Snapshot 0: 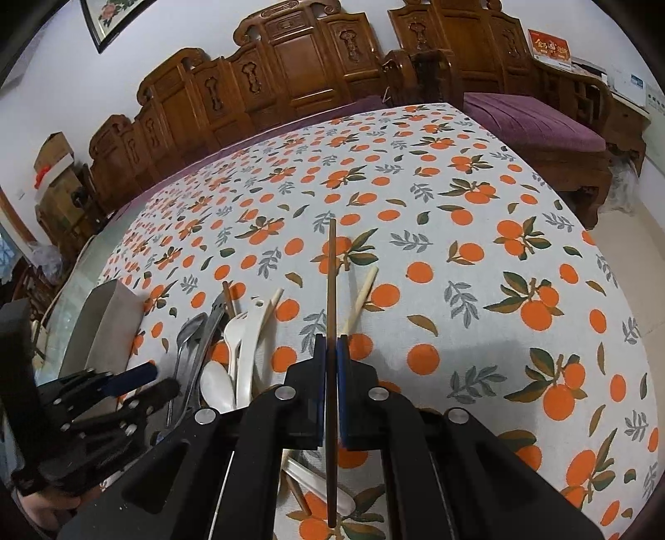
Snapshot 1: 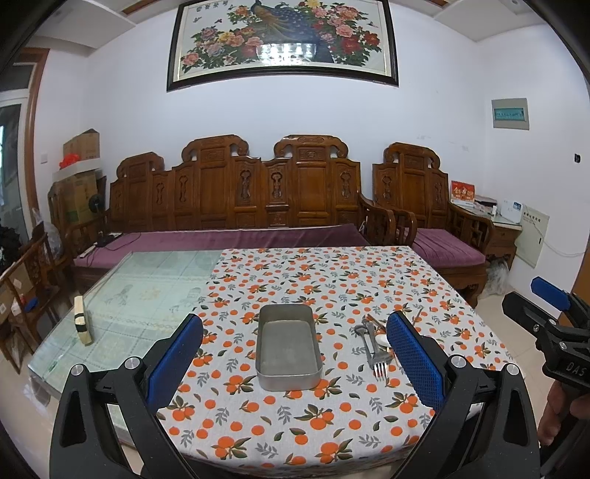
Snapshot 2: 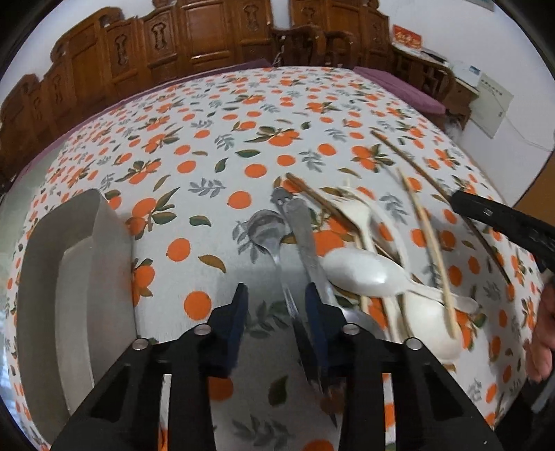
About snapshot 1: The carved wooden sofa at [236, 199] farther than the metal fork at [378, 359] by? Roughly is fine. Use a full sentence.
The front-to-back separation from the metal fork at [378, 359] back to the carved wooden sofa at [236, 199] is 1.11 metres.
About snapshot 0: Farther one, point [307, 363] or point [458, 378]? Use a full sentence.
Between point [458, 378] and point [307, 363], the one that lies farther from the camera is point [458, 378].
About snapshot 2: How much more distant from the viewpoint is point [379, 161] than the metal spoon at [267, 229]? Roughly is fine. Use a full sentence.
Subtracting the depth of the metal spoon at [267, 229] from that of point [379, 161] gives 0.05 metres.
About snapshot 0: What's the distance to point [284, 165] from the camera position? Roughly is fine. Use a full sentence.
The estimated depth of point [284, 165] from the camera is 0.40 metres.
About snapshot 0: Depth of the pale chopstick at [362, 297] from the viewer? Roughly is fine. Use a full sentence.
The camera is separated from the pale chopstick at [362, 297] by 0.19 metres.
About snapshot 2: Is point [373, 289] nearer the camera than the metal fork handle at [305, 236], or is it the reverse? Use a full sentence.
From the camera's viewpoint, the closer of point [373, 289] and the metal fork handle at [305, 236] is point [373, 289].
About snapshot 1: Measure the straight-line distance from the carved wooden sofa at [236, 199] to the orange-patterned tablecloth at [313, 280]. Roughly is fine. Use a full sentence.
The segment joining the carved wooden sofa at [236, 199] and the orange-patterned tablecloth at [313, 280] has a length of 1.04 metres.
